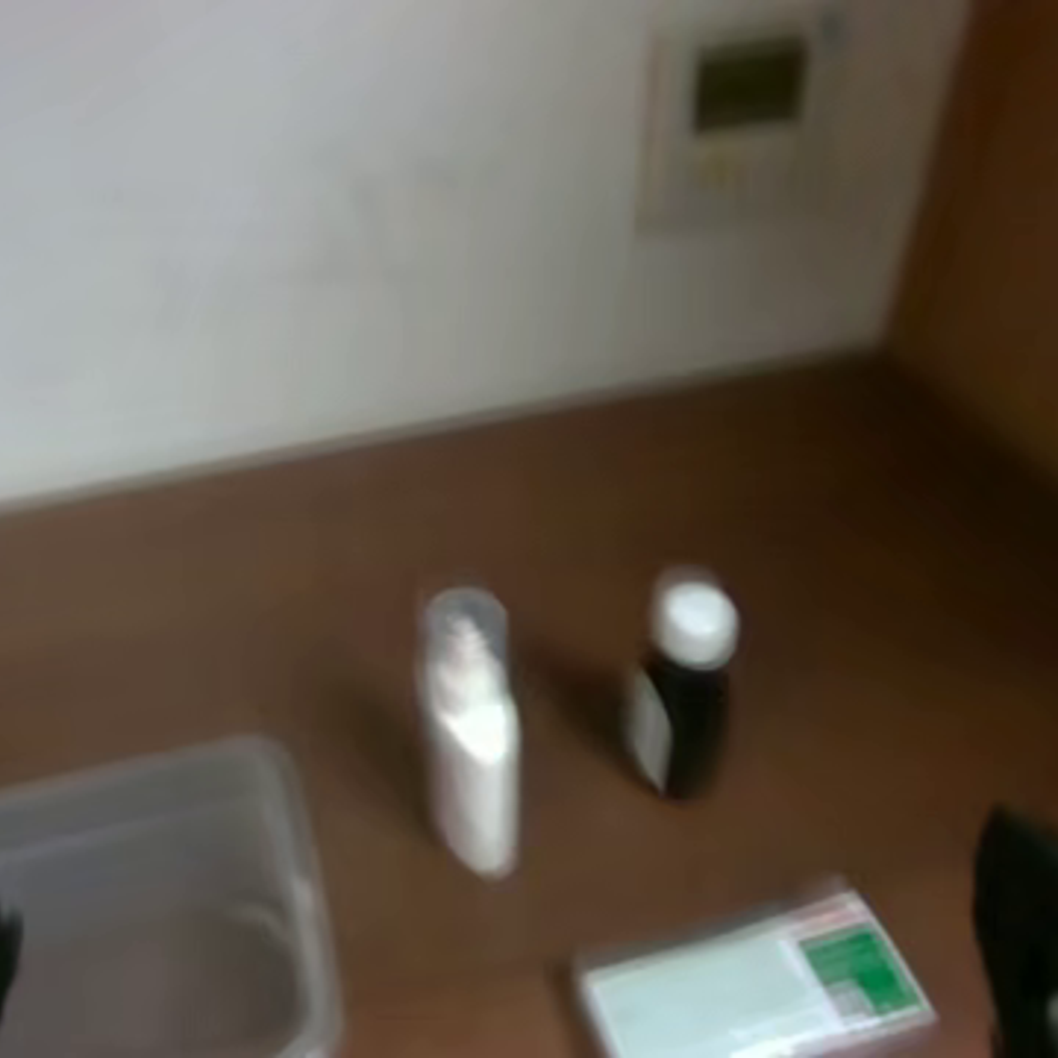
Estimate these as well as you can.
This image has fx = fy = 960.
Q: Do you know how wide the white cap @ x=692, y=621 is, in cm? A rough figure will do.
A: 3 cm.
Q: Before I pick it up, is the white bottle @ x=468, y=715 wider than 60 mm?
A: No.
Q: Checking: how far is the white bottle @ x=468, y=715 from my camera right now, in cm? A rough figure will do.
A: 38 cm.
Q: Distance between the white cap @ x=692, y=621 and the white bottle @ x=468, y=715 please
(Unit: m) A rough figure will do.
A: 0.10 m.
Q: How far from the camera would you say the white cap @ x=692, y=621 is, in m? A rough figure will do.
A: 0.40 m.
